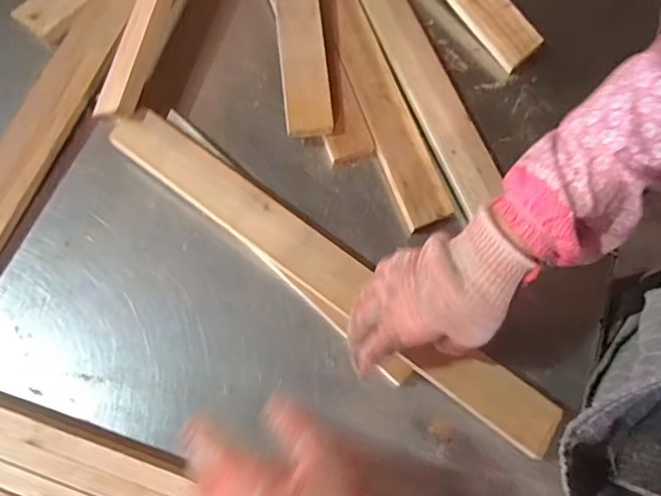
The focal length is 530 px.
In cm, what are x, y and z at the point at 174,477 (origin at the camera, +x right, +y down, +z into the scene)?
(-13.0, 19.2, 44.2)

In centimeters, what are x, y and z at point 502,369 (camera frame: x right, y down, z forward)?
(15.9, 11.2, 49.0)

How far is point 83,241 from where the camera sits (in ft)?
1.83

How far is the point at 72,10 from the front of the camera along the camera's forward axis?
624 mm

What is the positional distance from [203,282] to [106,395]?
144mm

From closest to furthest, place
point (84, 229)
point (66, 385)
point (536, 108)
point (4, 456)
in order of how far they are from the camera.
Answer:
point (4, 456)
point (66, 385)
point (84, 229)
point (536, 108)

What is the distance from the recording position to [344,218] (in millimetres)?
582

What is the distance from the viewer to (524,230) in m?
0.38

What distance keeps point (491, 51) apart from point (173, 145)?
397mm

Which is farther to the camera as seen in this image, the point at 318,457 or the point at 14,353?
the point at 14,353

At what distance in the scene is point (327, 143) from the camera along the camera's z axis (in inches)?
23.32

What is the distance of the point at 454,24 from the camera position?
663 mm

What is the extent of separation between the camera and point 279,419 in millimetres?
352

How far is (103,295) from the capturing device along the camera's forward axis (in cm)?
54.3

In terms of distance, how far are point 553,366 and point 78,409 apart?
469mm

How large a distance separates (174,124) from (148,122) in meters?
0.03

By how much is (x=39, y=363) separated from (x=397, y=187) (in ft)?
1.33

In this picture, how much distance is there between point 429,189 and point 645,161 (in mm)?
249

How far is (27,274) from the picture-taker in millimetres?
543

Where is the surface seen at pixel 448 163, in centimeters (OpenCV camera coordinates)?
(13.1, -9.4, 58.6)

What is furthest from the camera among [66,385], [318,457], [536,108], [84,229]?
[536,108]

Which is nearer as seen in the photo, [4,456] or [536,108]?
[4,456]

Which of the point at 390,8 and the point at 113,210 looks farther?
the point at 390,8
